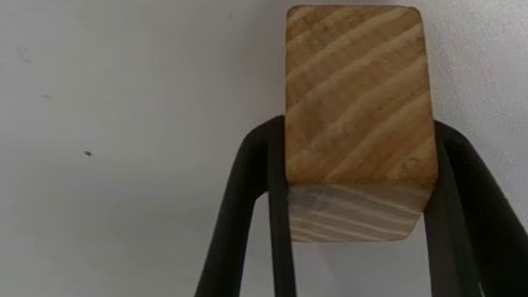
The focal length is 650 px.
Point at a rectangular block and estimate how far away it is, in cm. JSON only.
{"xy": [362, 170], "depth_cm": 10.1}
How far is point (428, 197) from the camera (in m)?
0.106
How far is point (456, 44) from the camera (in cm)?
13.1
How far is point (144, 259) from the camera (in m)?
0.145
